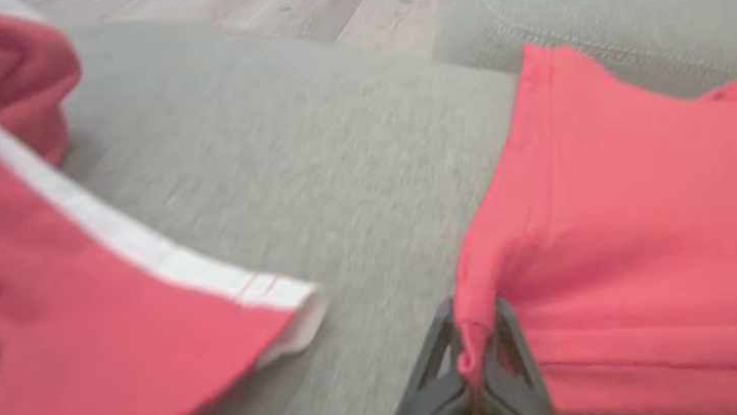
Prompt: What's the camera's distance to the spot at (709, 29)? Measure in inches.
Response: 15.7 inches, roughly.

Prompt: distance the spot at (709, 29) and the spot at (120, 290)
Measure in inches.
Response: Around 18.6 inches.

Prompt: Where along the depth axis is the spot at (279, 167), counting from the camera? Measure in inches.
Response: Around 7.4 inches.

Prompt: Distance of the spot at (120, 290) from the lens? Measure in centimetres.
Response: Depth: 13.2 centimetres.

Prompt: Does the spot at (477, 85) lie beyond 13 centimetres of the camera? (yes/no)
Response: Yes.

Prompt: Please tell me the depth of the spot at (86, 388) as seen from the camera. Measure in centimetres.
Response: Somewhere near 9.6 centimetres.

